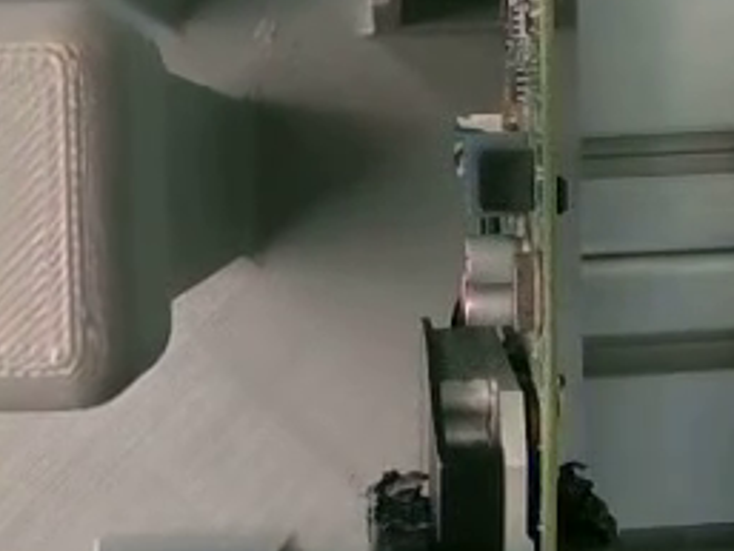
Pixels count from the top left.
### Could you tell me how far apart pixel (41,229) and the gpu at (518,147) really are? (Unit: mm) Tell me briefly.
~79 millimeters

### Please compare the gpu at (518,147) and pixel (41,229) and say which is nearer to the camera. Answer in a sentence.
That's pixel (41,229).

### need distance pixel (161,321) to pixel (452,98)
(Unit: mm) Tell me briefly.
Roughly 137 millimeters.

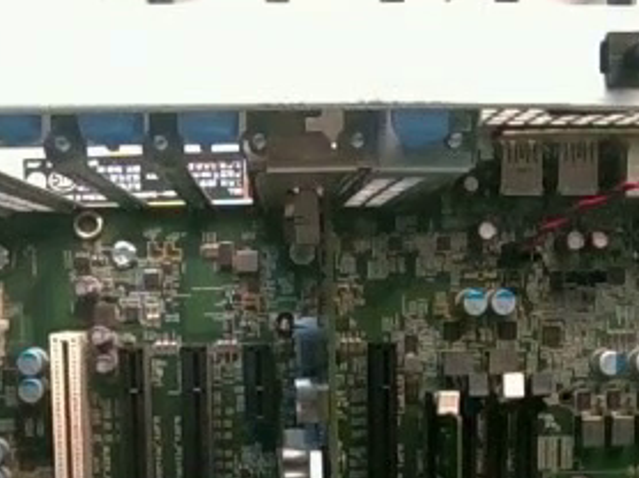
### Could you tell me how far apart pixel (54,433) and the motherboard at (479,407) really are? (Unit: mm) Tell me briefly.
~137 millimeters

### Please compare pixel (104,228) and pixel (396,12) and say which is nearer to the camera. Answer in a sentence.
That's pixel (396,12).

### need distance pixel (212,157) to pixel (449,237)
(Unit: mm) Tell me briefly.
Roughly 110 millimeters.

